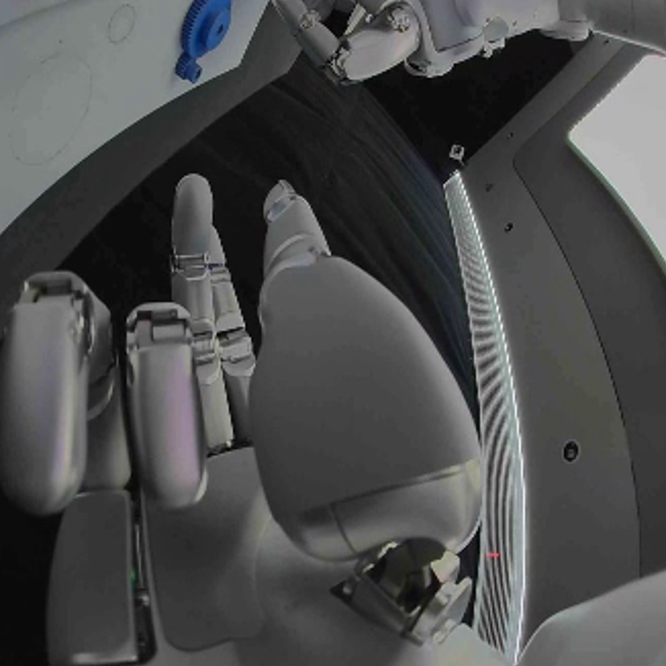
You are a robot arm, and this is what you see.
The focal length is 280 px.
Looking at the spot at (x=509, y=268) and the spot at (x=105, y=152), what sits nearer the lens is the spot at (x=105, y=152).
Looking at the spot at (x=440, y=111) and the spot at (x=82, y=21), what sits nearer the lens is the spot at (x=82, y=21).
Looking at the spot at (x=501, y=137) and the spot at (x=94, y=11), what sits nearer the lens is the spot at (x=94, y=11).
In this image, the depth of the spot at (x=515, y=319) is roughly 5 feet.
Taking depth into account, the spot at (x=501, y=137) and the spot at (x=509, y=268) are 4 feet apart.
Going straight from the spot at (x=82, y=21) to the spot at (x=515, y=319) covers 7 feet.
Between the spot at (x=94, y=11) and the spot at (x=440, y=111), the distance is 9 feet.
